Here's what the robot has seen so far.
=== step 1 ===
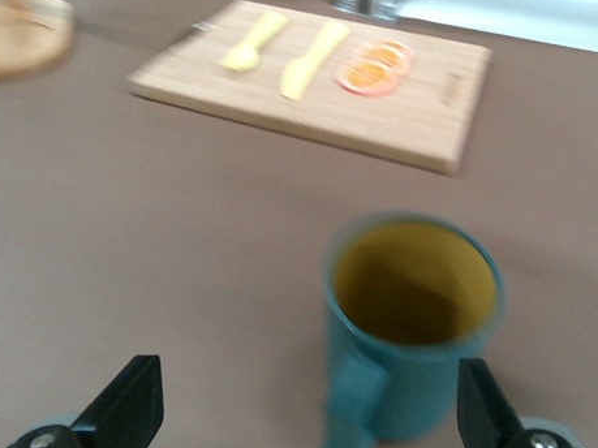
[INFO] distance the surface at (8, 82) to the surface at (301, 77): 30.7 cm
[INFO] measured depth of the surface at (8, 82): 54.3 cm
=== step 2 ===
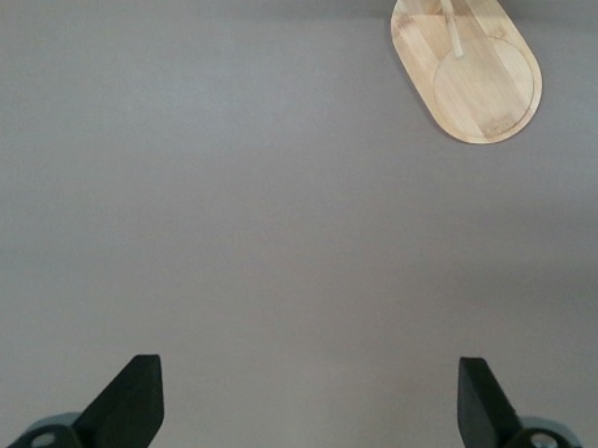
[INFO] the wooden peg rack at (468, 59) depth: 57.8 cm
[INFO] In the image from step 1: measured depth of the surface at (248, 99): 49.0 cm
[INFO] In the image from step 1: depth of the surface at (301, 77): 51.4 cm
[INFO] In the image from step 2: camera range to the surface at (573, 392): 62.7 cm
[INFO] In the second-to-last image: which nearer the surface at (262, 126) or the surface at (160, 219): the surface at (160, 219)
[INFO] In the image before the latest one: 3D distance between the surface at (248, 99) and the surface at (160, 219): 16.0 cm
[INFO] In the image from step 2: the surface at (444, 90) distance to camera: 58.9 cm
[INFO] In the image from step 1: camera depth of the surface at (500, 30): 66.5 cm
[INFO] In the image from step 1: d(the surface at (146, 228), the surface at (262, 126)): 15.5 cm
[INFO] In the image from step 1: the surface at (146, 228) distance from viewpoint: 38.9 cm
